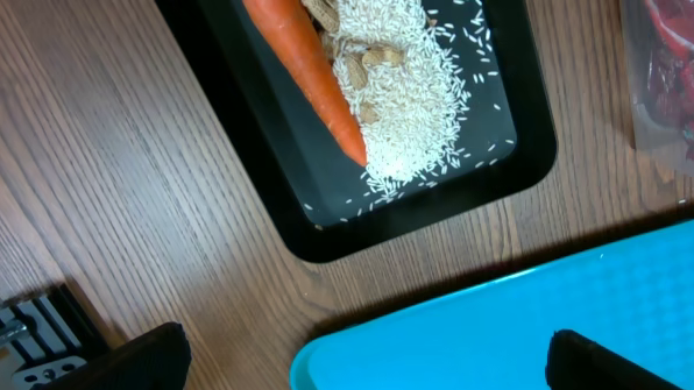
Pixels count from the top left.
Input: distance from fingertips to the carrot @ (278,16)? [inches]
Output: 7.7 in
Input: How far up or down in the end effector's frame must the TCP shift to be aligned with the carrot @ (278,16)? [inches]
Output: up by 3.0 in
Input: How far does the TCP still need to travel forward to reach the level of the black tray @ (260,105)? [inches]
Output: 7.6 in
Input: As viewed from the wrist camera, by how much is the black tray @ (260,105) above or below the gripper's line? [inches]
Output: up by 0.9 in
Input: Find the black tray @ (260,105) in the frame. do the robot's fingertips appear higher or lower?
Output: lower
